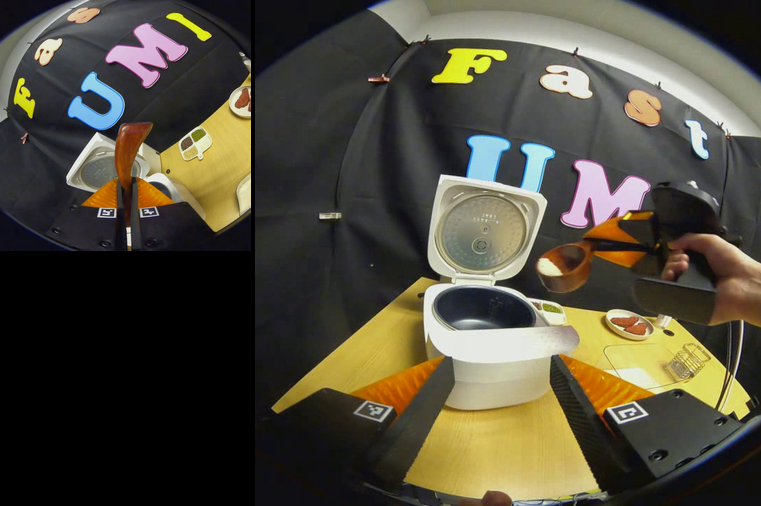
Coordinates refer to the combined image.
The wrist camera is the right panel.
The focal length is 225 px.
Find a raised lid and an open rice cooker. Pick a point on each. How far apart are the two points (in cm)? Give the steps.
Raised lid: at (484, 228), depth ≈ 46.8 cm
Open rice cooker: at (493, 337), depth ≈ 28.6 cm
Difference across the image ≈ 19.3 cm
Depth difference = 46.8 − 28.6 = 18.2 cm
Straight-line distance = √(difference across the image² + depth difference²) = √(19.3² + 18.2²) = 26.5 cm
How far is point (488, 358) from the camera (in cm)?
24.7
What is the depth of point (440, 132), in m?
0.72
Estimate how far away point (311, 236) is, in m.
0.61
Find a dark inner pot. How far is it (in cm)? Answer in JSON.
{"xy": [479, 309], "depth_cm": 53.4}
